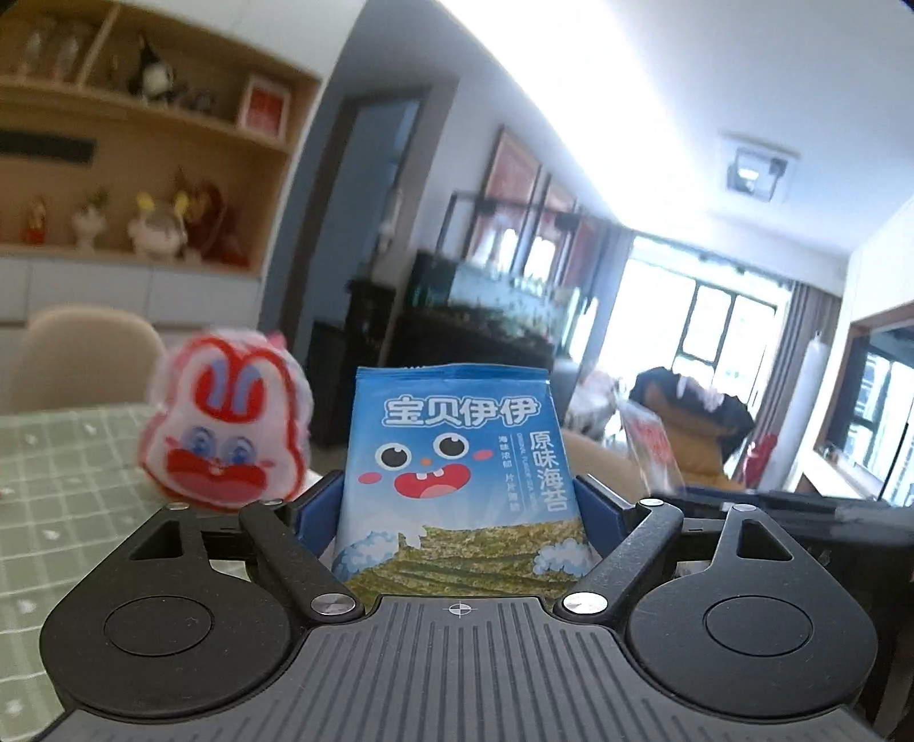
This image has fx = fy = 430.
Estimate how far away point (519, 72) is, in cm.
202.0
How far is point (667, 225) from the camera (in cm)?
387.0
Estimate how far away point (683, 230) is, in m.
3.79
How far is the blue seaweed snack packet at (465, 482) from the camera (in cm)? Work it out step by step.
Actual span ≈ 7.5 cm
Edges: (344, 487), (570, 478)
Span in the image = sqrt((570 - 344)^2 + (487 - 478)^2) = 226 px
Depth = focal length * actual span / span in the image = 430 * 7.5 / 226 = 14.3 cm
